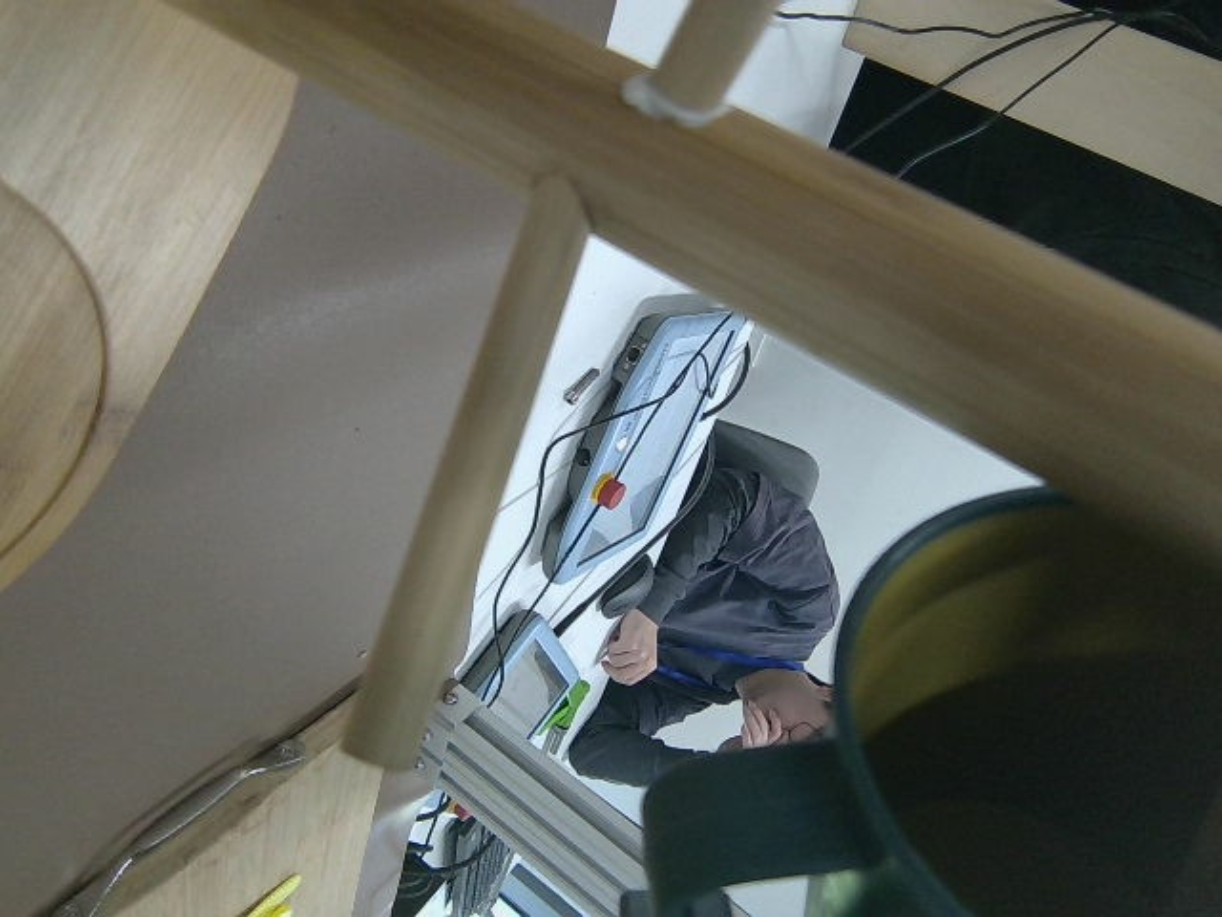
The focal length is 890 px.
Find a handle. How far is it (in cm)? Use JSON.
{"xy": [760, 812], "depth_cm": 11.4}
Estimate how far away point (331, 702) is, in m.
0.444
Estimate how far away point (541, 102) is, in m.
0.120
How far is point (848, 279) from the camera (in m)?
0.107
